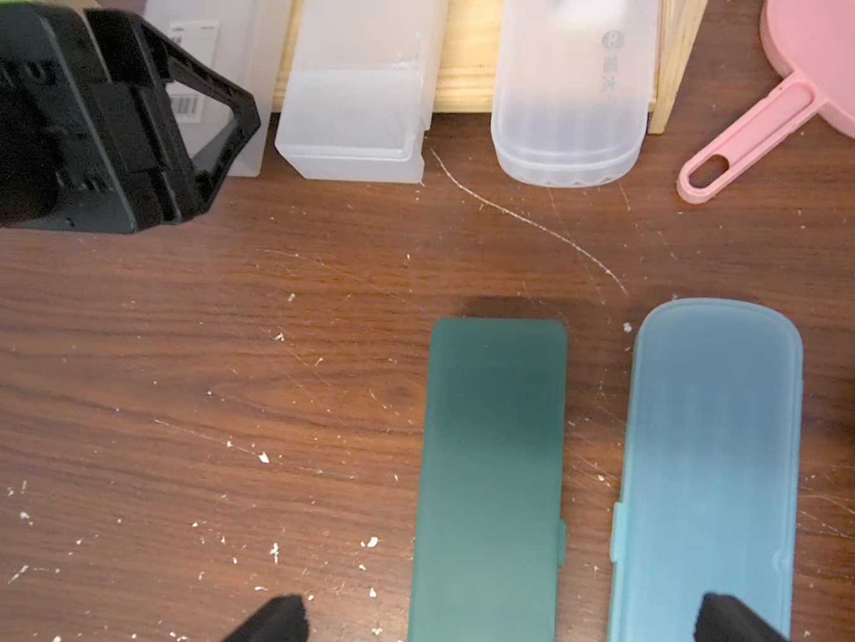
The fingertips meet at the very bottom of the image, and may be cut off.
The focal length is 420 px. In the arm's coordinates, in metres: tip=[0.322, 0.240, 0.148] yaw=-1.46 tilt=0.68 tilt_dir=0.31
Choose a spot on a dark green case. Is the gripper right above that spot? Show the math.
Dark green case: pixel (489, 492)
Where the gripper would land: (520, 542)
Offset right in the image ≈ -0.015 m
Offset up in the image ≈ 0.022 m
Image right, in the arm's axes = (cos(yaw), sin(yaw)) = (cos(-1.46), sin(-1.46)) = (0.111, -0.994)
Image up, in the arm's axes = (-sin(yaw), cos(yaw)) = (0.994, 0.111)
Move = offset right × image right + offset up × image up = -0.015 × (0.111, -0.994) + 0.022 × (0.994, 0.111) = (0.020, 0.017) m
New position = tip + move = (0.322, 0.240) + (0.020, 0.017) = (0.342, 0.257) m
Distance to move = √(0.020² + 0.017²) = 0.026 m
Lined up (within 0.02 m)? 0.026 ≥ 0.02, so no
